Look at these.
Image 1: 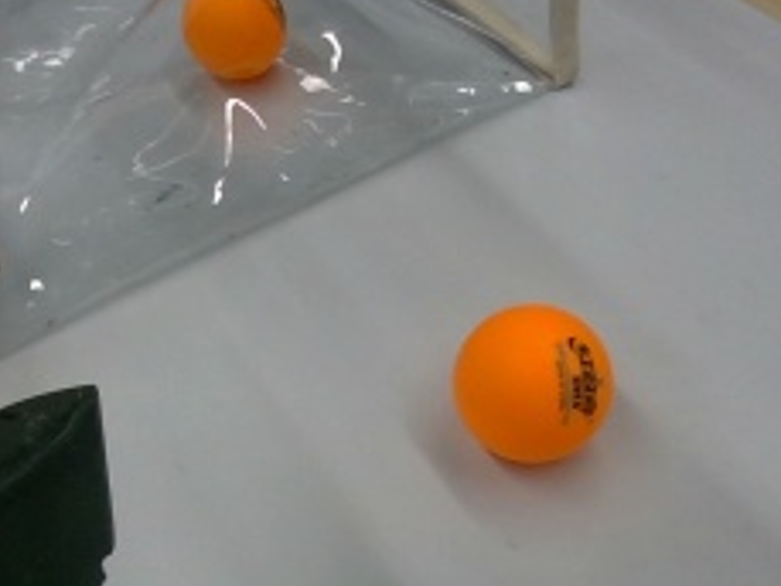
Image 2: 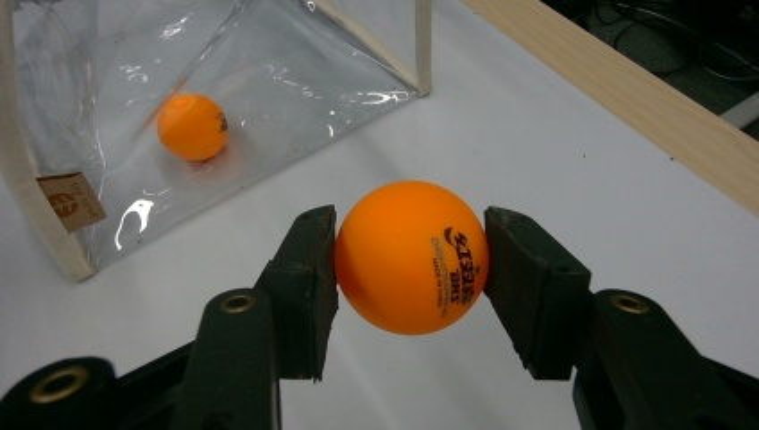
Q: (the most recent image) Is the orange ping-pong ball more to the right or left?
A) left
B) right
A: A
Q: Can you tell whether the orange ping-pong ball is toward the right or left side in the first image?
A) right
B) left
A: A
